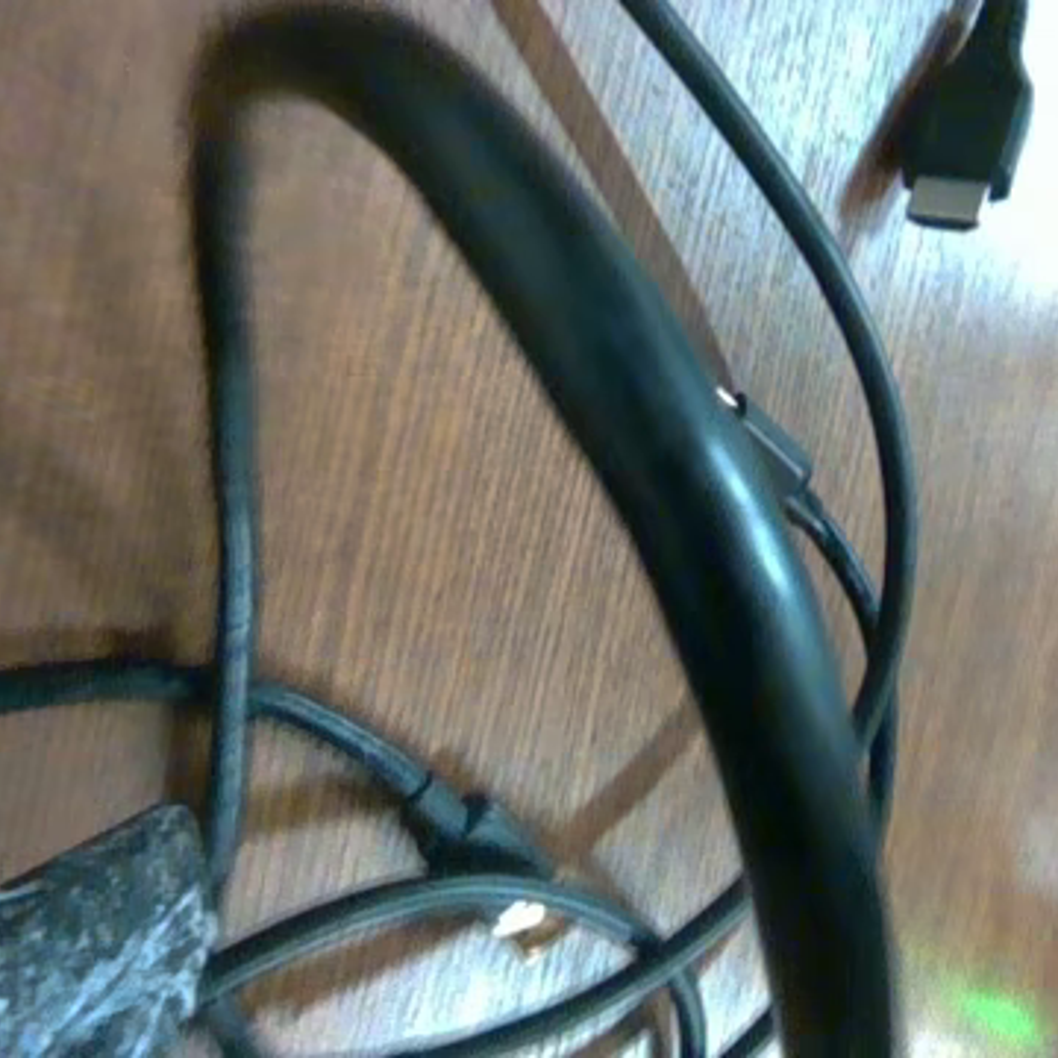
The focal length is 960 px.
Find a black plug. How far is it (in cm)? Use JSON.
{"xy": [968, 127], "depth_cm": 19.3}
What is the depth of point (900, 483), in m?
0.196
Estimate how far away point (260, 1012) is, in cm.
15.2
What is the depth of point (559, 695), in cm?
17.3
